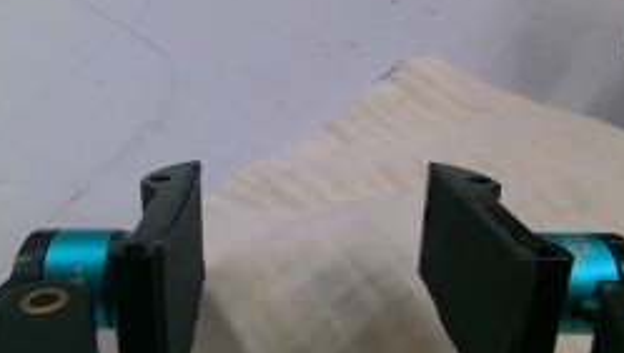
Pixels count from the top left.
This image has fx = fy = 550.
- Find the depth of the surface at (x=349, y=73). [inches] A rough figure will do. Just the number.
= 9
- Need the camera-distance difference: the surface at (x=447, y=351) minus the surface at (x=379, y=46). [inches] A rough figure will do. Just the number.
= -4
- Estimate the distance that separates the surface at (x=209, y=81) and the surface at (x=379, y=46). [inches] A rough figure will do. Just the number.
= 3
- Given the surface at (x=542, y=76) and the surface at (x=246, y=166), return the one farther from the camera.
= surface at (x=542, y=76)
